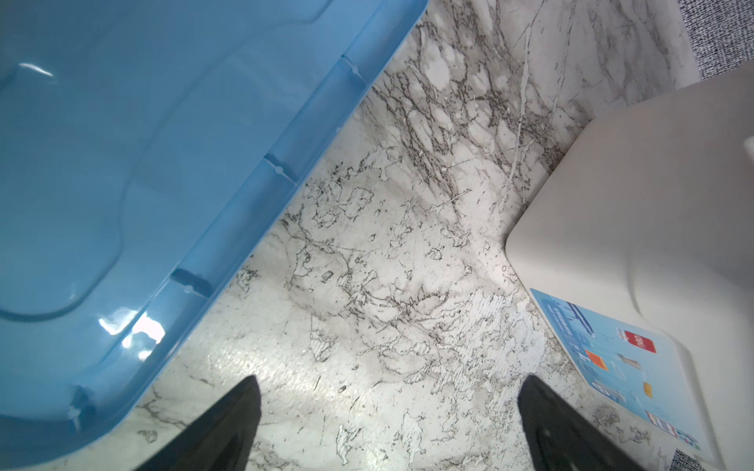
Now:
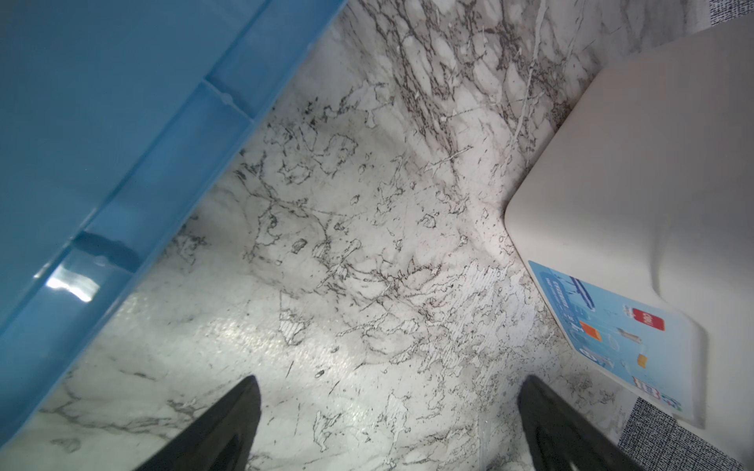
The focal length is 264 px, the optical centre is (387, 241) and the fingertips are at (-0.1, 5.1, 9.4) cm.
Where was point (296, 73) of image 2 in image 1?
[328, 146]
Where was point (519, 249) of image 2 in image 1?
[521, 277]
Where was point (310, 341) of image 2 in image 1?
[335, 359]
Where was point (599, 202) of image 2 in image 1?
[583, 235]
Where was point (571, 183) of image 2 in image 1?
[561, 218]
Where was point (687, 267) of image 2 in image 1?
[655, 289]
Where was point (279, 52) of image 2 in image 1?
[315, 133]
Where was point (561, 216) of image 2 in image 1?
[552, 247]
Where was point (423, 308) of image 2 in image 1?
[433, 332]
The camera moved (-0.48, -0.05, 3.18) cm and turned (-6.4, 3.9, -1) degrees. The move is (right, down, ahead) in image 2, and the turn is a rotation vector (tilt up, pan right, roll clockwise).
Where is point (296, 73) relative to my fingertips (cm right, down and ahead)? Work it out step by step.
In image 1: (328, 146)
Lens distortion: small, but non-square pixels can throw off triangulation
Depth ≈ 12.7 cm
Right of the camera ≈ -4.4 cm
Down from the camera ≈ -7.6 cm
From the fingertips = (right, down, depth) − fingertips = (-4.4, -7.6, 12.7) − (-0.1, 5.1, 9.4) = (-4.3, -12.7, 3.3) cm
Between the fingers? no
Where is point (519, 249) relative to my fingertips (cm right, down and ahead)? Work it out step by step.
In image 1: (521, 277)
Lens distortion: small
With the camera's turn undone = (521, 277) rotated by (6.4, -3.9, 1) degrees = (498, 249)
Parallax in x = 498 − 519 = -21 px
Pixels from centre = 498 − 387 = 111 px
Depth = (focal length × move right − pixels from centre × move ahead) / parallax = (264 × (-0.48) − 111 × 3.18) / (-21) = (-126.72 − 352.98) / (-21) = -479.7 / (-21) = 22.8 cm
Right of the camera = (x − centre x) × depth / focal length = (519 − 387) × 22.8 / 264 = 11.4 cm
Down from the camera = (y − centre y) × depth / focal length = (249 − 241) × 22.8 / 264 = 0.7 cm
From the fingertips = (right, down, depth) − fingertips = (11.4, 0.7, 22.8) − (-0.1, 5.1, 9.4) = (11.5, -4.4, 13.4) cm
Between the fingers? no
